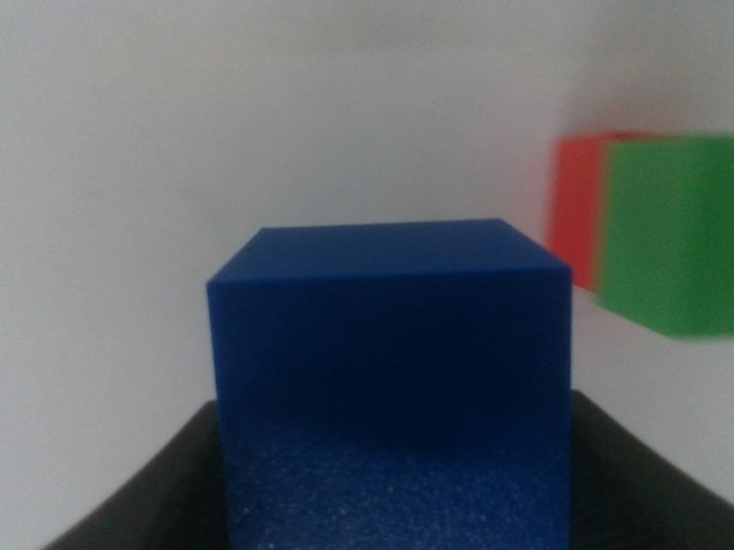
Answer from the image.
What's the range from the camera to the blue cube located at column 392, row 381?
Roughly 10.0 cm from the viewpoint.

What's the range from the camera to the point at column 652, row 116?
Roughly 25.2 cm from the viewpoint.

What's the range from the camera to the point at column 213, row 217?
Roughly 24.7 cm from the viewpoint.

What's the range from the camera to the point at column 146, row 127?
Roughly 24.2 cm from the viewpoint.

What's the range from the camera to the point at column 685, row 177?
Roughly 15.6 cm from the viewpoint.

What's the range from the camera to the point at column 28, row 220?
Roughly 24.3 cm from the viewpoint.

